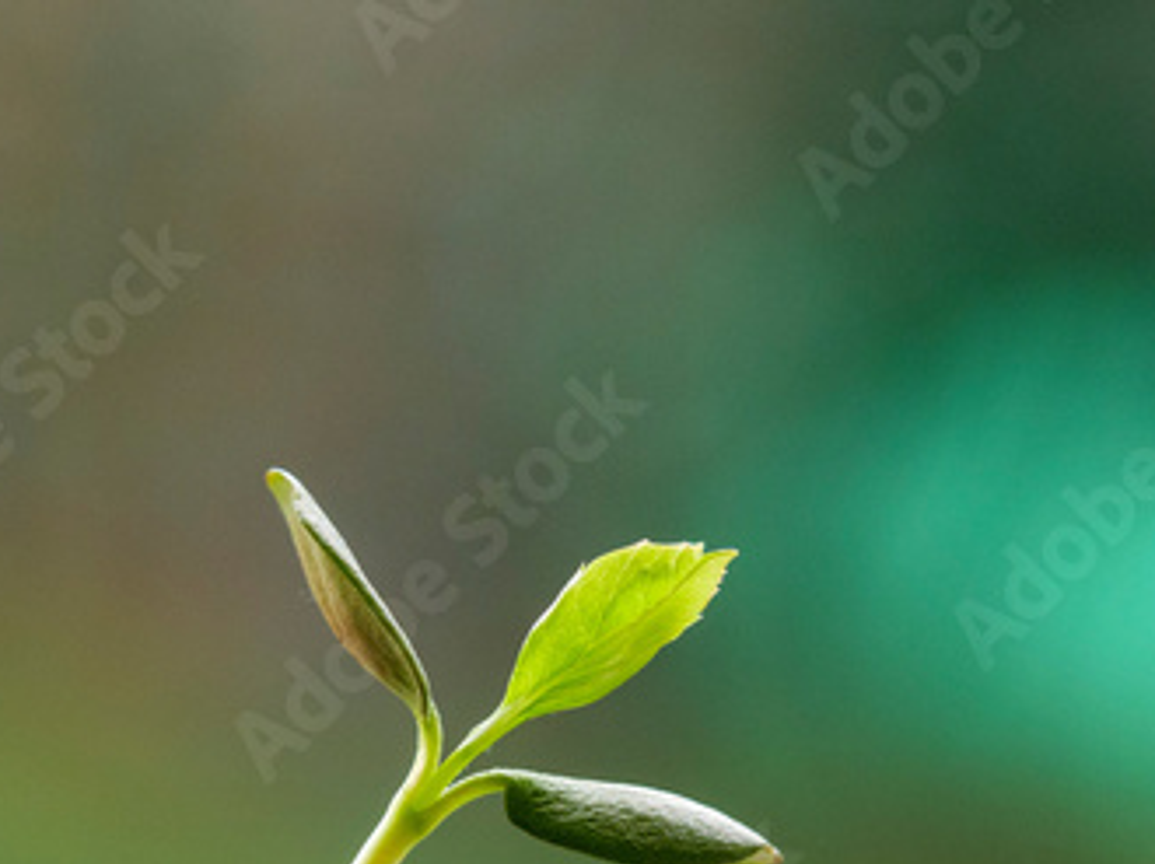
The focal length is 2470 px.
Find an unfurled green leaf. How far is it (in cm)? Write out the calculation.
Location: (635, 827)
Edge pixels: (491, 778), (778, 862)
Size in pixels = √((778 - 491)² + (862 - 778)²) = 299 px
Actual size ≈ 1.7 cm
Distance from the camera = focal length × actual size / size in pixels = 2470 × 1.7 / 299 = 14.0 cm
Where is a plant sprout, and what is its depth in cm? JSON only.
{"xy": [439, 785], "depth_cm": 15.3}
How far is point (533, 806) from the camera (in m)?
0.147
